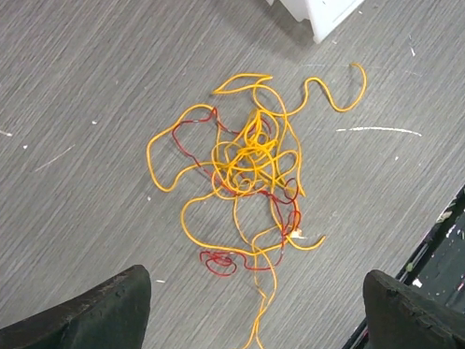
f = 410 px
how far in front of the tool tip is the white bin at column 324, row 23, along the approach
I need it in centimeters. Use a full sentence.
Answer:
The gripper's remaining advance to be level with the white bin at column 324, row 23 is 22.7 centimeters.
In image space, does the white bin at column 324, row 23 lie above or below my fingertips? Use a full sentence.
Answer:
The white bin at column 324, row 23 appears above the fingertips in the image.
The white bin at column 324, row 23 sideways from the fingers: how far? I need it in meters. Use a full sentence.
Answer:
With respect to the gripper tips, the lateral displacement of the white bin at column 324, row 23 is 0.049 meters to the right.
